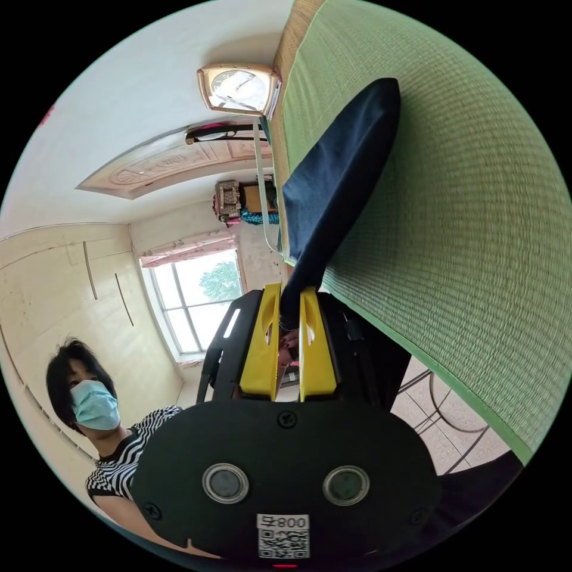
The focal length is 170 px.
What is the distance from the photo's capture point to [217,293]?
295.1 cm

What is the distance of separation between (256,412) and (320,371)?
3.2cm

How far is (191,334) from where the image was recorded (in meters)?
3.225

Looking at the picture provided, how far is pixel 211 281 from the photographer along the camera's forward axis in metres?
2.845

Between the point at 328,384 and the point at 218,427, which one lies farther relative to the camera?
the point at 328,384

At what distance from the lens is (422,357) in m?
0.133

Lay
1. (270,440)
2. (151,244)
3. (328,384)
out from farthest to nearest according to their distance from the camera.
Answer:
(151,244)
(328,384)
(270,440)

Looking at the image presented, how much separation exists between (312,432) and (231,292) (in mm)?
3112

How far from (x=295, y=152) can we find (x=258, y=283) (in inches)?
102.73

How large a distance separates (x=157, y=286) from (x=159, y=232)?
1.087 meters

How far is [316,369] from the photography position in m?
0.067

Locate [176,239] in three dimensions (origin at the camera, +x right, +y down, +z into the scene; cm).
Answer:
(-184.7, -90.2, 236.4)

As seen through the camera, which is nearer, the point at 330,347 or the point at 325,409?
the point at 325,409

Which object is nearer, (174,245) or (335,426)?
(335,426)

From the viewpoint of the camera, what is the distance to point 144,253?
2311mm

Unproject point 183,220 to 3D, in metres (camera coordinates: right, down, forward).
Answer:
(-1.680, -1.188, 2.274)

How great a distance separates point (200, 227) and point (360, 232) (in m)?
2.788

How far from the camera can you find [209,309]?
3050 millimetres

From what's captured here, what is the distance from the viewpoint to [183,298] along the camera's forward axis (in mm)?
2891

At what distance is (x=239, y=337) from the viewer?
8.0 centimetres

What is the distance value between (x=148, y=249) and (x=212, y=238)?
1.332 metres

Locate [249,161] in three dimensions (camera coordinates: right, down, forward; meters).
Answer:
(-0.377, -1.368, 1.397)

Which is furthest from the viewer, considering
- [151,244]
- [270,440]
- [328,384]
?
[151,244]
